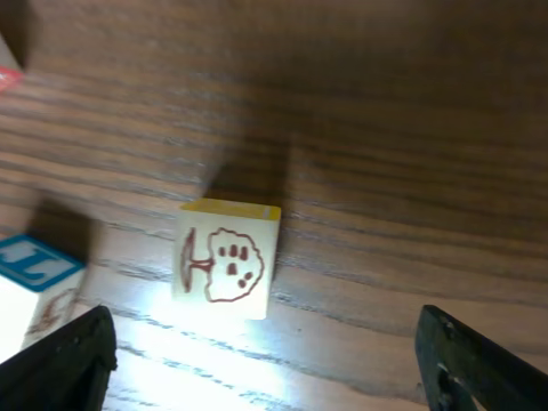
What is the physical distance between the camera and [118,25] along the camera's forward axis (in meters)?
0.128

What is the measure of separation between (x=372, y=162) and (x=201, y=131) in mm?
62

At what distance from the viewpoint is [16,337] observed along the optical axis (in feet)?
0.383

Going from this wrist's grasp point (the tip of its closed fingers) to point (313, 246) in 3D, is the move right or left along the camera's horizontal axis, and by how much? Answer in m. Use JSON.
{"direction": "right", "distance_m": 0.018}

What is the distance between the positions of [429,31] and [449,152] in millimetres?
41

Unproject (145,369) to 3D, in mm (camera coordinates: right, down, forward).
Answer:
(-52, 66, 147)

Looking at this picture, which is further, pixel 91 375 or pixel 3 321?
pixel 3 321

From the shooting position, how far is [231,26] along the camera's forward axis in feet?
0.415

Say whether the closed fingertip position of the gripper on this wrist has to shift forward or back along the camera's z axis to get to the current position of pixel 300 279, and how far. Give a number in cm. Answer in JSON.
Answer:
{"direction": "forward", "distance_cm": 4.4}

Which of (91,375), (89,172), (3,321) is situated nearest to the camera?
(91,375)

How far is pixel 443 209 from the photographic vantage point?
132mm

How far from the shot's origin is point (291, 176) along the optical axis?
133 millimetres

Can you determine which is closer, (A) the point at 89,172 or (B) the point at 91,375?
(B) the point at 91,375

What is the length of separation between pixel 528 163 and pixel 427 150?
34mm

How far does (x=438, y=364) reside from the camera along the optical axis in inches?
2.98

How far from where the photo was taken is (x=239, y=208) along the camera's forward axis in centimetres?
12.1

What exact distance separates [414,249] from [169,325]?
0.097m

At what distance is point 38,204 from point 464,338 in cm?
14.7

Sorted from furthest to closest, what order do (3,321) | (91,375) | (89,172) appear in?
1. (89,172)
2. (3,321)
3. (91,375)

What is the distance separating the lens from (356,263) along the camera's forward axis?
0.448 feet

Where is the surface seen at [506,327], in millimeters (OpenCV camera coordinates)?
(84, 44, 137)

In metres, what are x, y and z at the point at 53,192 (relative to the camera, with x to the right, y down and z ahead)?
(-0.085, -0.005, 0.138)

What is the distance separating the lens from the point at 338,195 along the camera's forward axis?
0.133 meters

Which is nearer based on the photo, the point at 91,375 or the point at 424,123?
the point at 91,375

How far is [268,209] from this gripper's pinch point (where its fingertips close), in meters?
0.045

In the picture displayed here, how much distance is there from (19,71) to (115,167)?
0.049 metres

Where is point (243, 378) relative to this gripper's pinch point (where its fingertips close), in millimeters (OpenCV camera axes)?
(-8, 34, 51)
